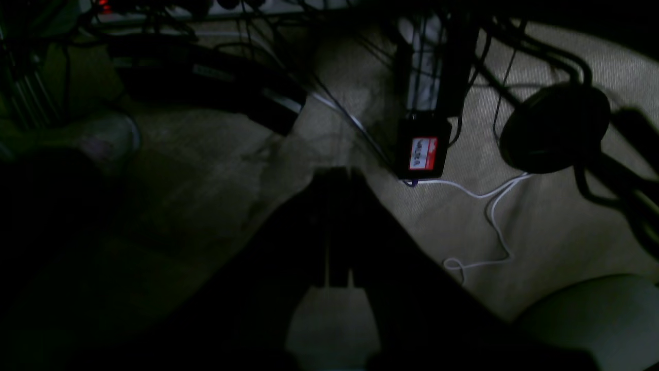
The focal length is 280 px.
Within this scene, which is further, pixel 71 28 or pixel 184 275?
pixel 184 275

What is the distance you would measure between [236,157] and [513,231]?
82.2 cm

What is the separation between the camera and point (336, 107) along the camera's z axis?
24.12 inches

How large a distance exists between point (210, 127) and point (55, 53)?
0.323m

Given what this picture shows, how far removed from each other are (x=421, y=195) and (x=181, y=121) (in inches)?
24.53

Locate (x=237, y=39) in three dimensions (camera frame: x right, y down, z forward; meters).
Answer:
(-0.186, -0.284, 0.532)

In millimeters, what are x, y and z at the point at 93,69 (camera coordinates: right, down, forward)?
(-500, -246, 571)

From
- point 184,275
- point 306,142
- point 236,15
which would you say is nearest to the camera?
point 236,15

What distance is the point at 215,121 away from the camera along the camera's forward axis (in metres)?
0.629

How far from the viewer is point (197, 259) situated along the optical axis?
883mm

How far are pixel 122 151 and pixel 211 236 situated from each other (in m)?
0.326

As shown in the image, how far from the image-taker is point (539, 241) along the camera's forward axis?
85.8 centimetres

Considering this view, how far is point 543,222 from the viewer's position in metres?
0.816

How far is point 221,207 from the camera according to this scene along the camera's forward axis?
2.525 ft

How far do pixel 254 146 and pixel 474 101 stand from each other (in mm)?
516

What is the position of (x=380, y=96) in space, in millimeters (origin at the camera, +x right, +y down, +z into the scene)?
(96, -197, 598)

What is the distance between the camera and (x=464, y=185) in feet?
2.480

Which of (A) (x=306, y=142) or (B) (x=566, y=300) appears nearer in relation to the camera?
(A) (x=306, y=142)

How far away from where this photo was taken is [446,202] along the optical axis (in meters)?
0.778

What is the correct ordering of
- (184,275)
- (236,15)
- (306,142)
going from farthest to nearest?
(184,275) → (306,142) → (236,15)

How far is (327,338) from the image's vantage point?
38.54 inches

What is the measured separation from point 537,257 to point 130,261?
1303 millimetres
